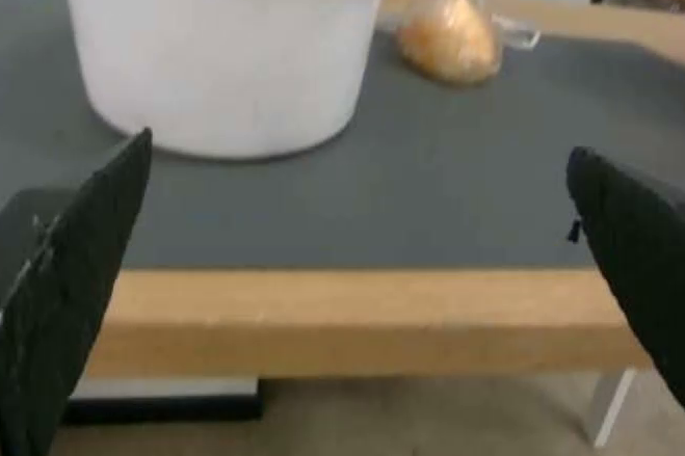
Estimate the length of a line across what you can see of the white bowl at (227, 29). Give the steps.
Physical size: about 18.2 cm
Edges: (69, 5), (367, 51)
Size in pixels = sqrt((367 - 69)^2 + (51 - 5)^2) = 302 px
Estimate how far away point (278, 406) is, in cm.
119.0
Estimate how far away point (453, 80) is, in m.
0.458
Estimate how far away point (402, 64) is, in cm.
49.7
